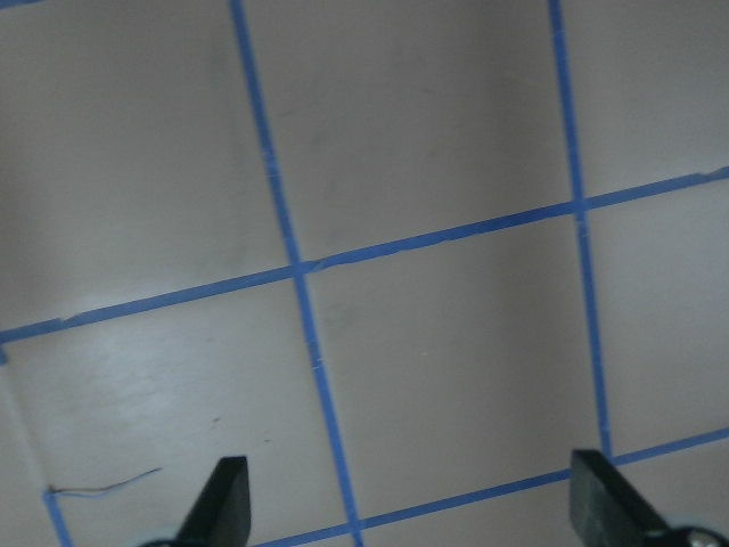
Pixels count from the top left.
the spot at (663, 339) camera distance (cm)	47
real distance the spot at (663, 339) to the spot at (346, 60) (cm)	36
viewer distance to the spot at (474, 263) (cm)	44
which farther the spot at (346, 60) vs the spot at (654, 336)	spot at (654, 336)
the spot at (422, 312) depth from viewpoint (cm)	45
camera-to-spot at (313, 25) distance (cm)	40
